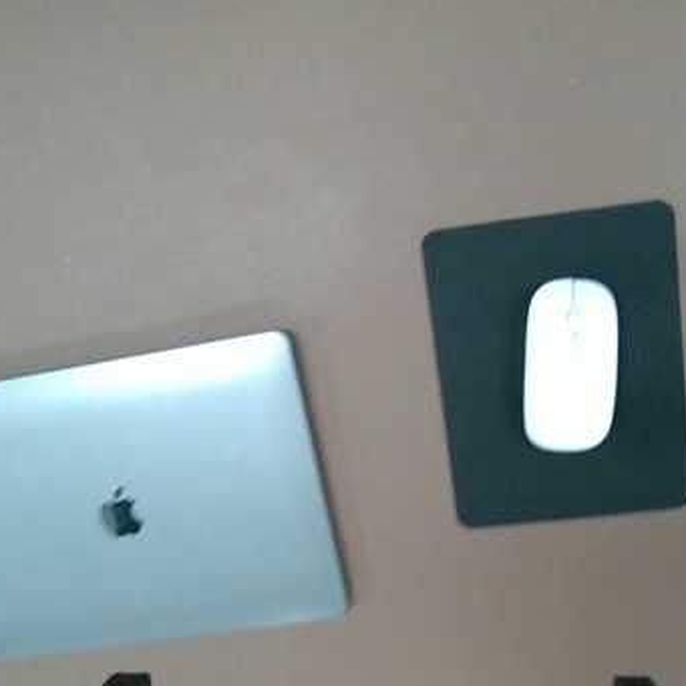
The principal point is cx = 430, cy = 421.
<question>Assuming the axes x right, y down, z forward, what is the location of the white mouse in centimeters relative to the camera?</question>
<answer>(8.9, -3.7, 49.8)</answer>
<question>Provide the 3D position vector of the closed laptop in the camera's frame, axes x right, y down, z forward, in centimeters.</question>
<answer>(-22.2, 6.6, 56.7)</answer>
